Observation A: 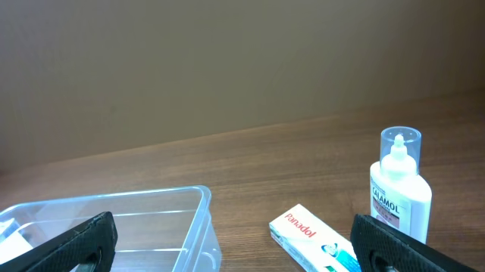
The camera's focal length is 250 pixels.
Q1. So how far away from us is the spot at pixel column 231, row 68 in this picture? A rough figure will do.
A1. Estimated at 57 cm.

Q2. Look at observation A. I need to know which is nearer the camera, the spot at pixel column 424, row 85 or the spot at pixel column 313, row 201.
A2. I'd say the spot at pixel column 313, row 201.

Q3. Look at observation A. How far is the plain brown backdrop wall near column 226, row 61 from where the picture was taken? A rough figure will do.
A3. I'd estimate 56 cm.

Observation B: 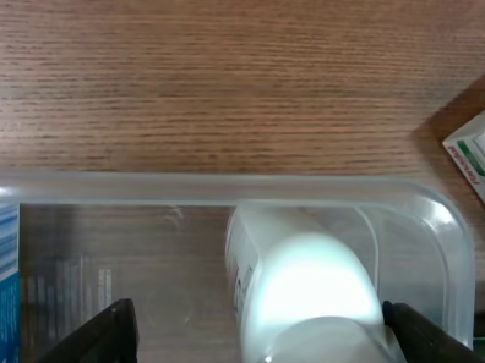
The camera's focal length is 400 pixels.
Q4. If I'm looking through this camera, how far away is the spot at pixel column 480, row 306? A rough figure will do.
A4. Estimated at 19 cm.

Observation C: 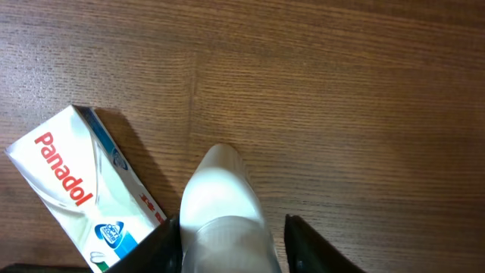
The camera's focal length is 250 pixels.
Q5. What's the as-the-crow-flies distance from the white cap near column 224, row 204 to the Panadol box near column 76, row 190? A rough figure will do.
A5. Roughly 11 cm in a straight line.

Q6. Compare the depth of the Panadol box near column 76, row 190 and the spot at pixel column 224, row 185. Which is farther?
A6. The Panadol box near column 76, row 190, by depth.

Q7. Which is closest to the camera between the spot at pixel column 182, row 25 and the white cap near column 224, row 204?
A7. The white cap near column 224, row 204, by the look of it.

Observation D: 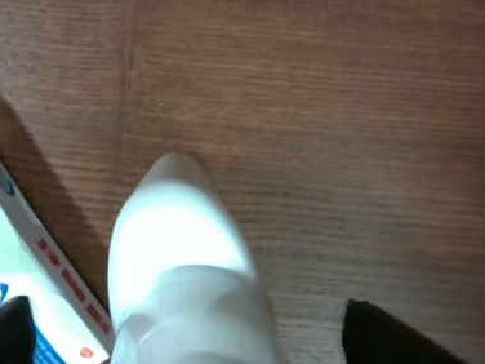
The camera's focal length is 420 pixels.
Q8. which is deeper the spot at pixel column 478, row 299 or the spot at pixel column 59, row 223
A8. It would be the spot at pixel column 478, row 299.

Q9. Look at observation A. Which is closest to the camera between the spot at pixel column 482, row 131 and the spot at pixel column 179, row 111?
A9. Pretty sure it's the spot at pixel column 482, row 131.

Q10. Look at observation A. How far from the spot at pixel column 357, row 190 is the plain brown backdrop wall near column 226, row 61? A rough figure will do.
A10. They're about 38 cm apart.

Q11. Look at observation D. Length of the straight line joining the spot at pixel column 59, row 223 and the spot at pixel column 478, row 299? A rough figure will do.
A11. 19 cm or so.

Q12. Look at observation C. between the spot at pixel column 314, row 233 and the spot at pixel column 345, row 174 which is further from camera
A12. Farther: the spot at pixel column 345, row 174

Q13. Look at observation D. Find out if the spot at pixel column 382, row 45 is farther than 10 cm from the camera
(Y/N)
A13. Y

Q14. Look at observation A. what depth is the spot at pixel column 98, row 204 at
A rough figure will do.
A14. Its depth is about 31 cm.

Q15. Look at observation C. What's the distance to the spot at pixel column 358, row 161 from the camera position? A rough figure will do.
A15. Close to 18 cm.

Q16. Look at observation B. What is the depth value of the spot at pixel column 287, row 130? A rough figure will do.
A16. It's about 17 cm away.

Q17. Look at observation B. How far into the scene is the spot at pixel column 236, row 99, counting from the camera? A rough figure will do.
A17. Roughly 17 cm.

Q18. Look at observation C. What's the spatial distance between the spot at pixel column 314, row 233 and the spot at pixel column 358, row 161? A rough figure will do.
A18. Roughly 13 cm.

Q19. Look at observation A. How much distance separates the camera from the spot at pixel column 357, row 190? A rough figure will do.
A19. That's 36 cm.

